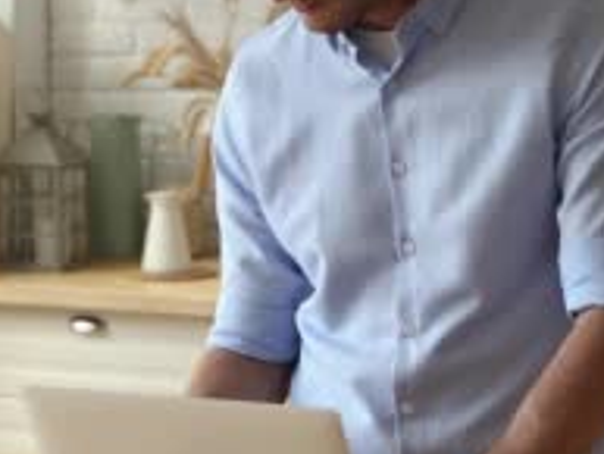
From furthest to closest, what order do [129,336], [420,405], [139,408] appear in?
[129,336] → [420,405] → [139,408]

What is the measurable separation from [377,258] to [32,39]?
2890 millimetres

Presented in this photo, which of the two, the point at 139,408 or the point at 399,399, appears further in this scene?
the point at 399,399

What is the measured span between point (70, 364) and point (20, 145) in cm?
53

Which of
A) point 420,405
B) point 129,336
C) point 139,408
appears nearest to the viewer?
point 139,408

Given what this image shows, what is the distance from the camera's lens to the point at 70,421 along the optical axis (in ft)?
7.94

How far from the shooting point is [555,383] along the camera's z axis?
8.73 ft

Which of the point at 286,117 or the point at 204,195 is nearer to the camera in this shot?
the point at 286,117

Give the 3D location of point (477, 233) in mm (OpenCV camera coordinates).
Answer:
(193, 7, 2761)

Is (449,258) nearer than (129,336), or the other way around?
(449,258)

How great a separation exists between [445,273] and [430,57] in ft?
0.80

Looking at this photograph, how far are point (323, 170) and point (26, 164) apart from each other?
7.95 ft

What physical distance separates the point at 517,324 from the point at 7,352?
2.40 m

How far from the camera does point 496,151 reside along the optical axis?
275 centimetres

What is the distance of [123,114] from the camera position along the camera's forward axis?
559cm

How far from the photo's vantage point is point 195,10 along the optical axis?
18.0 ft

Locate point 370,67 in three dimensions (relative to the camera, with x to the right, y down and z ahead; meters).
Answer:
(0.08, -0.18, 2.83)

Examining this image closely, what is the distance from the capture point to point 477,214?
2.76 m

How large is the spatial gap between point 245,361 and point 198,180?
238 cm

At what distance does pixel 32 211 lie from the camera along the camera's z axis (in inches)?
205

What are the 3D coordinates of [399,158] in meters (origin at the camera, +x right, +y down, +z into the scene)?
(0.11, -0.08, 2.81)

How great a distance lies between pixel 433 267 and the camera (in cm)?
279

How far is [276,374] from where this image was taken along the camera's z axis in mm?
3000
